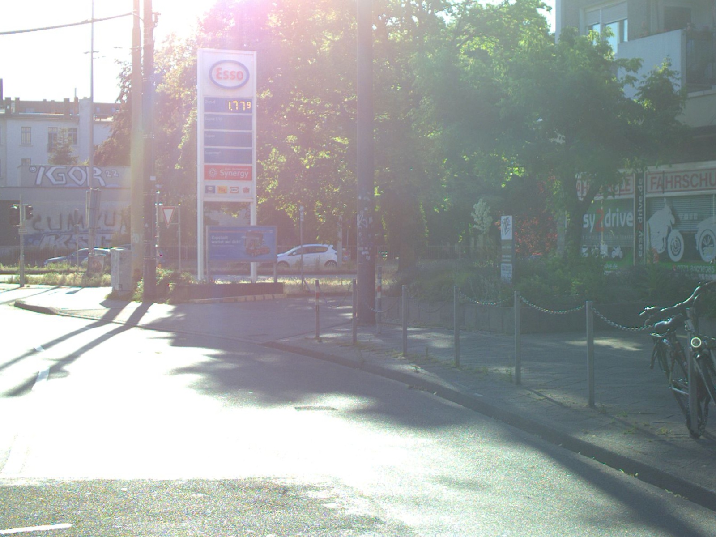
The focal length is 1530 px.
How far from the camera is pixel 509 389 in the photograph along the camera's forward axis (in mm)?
15796

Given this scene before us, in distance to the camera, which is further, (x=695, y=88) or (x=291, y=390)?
(x=695, y=88)

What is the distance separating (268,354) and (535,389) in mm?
7582

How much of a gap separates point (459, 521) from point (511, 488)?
128 cm

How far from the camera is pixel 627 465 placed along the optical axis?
1063 cm

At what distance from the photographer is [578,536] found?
8.24 m

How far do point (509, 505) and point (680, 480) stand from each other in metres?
1.21

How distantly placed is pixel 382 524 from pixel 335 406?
6.47m

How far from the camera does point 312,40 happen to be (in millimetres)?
51630

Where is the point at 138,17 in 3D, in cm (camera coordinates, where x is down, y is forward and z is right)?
(-651, 4004, -574)

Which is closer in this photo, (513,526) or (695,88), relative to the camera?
(513,526)

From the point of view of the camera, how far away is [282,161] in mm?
51521

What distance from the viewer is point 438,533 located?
27.3ft

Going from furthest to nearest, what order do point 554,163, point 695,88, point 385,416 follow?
point 695,88, point 554,163, point 385,416

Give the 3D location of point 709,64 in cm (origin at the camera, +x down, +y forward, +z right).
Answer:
(-425, 3203, 738)

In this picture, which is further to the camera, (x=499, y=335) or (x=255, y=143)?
(x=255, y=143)

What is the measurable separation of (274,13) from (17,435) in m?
39.8

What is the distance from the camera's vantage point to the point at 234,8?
54358 millimetres

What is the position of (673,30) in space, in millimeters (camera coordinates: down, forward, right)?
(-5169, 33377, 6885)

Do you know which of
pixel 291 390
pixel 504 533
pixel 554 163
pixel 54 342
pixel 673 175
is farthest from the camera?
pixel 673 175

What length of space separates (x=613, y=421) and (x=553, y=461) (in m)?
1.87

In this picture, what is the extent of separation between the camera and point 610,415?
42.8ft

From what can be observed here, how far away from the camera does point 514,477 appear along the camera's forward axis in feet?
34.0
